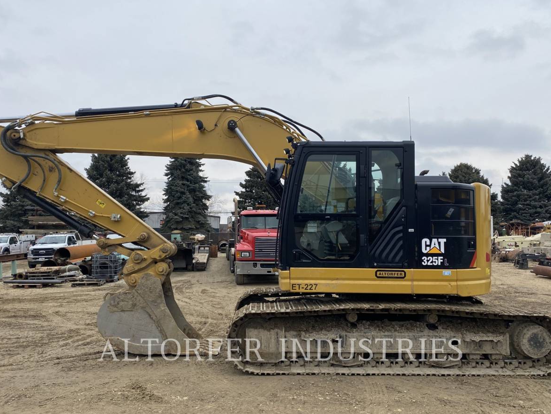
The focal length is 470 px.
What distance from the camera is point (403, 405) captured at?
5.11m

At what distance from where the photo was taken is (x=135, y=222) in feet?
23.1

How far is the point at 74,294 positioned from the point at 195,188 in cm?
2710

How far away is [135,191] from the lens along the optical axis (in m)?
42.1

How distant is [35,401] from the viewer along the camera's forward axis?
5207mm

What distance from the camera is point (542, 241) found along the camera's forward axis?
2390cm

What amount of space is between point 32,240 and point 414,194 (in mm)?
34295

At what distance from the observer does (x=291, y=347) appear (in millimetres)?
6165

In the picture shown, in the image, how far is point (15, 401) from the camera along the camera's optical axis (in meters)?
5.21

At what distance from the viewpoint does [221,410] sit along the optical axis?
4.94 metres

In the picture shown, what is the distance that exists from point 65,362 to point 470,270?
5795mm

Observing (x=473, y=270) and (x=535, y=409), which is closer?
(x=535, y=409)

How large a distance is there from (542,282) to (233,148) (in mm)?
14858

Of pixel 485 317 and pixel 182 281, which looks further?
pixel 182 281

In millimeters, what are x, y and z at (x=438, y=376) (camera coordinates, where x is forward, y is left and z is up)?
(6011, -2086, -2172)

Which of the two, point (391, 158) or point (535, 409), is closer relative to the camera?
point (535, 409)

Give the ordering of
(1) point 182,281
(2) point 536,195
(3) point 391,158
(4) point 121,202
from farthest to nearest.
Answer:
(2) point 536,195
(4) point 121,202
(1) point 182,281
(3) point 391,158

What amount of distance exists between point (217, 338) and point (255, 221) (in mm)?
9401

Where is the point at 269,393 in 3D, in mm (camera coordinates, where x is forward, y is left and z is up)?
(5420, 71, -2169)

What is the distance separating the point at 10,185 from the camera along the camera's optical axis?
23.1 feet

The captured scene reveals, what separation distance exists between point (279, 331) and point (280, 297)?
3.57ft

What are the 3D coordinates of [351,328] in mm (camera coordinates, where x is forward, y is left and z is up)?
(6167, -1002, -1595)

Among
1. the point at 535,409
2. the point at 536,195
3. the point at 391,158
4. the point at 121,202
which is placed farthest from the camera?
the point at 536,195
